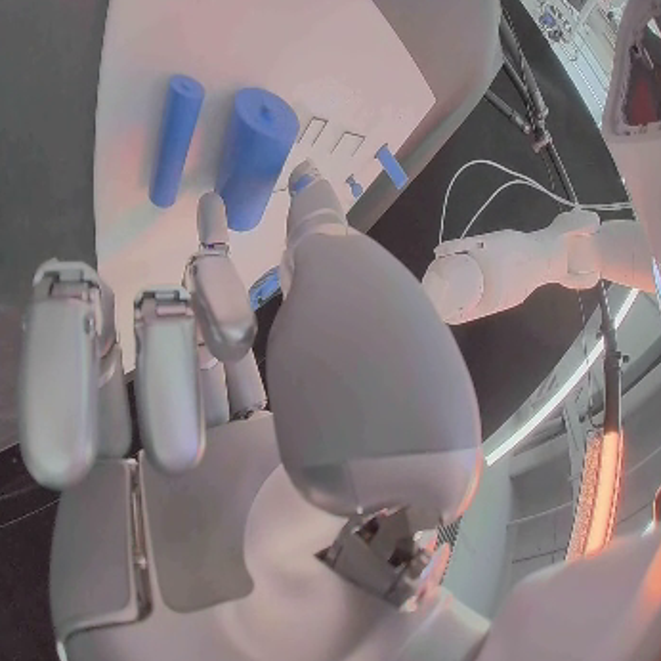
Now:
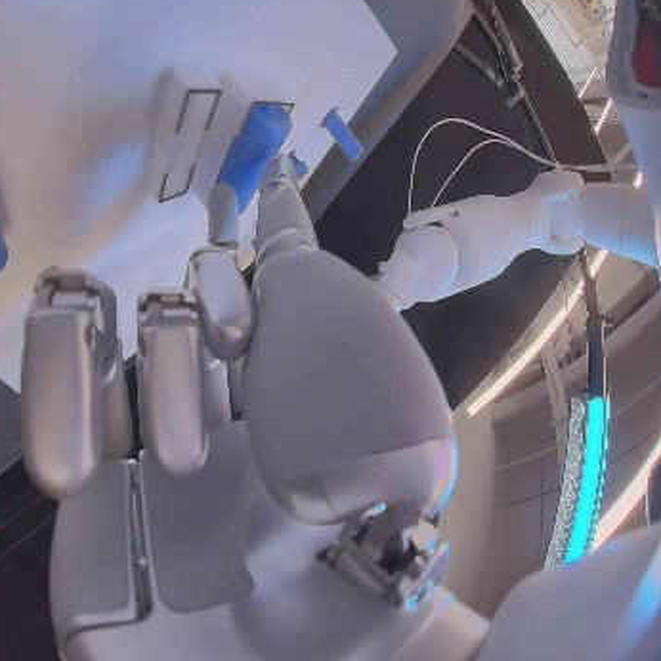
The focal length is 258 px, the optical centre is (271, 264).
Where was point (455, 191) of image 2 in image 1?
[482, 226]
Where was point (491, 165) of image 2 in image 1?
[516, 204]
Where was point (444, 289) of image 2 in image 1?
[469, 312]
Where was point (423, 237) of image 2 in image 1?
[451, 263]
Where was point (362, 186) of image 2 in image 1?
[396, 219]
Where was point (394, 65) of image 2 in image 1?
[433, 110]
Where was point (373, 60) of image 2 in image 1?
[415, 105]
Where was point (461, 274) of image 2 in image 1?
[485, 299]
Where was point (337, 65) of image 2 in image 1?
[390, 109]
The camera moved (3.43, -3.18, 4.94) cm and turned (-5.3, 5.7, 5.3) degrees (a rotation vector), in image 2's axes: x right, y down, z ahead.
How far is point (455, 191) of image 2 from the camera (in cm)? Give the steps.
In image 1: (482, 226)
Lens distortion: too large to triangulate
Depth ~ 60.2 cm
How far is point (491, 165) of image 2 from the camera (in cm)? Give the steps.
In image 1: (516, 204)
Lens distortion: too large to triangulate
Depth ~ 52.5 cm
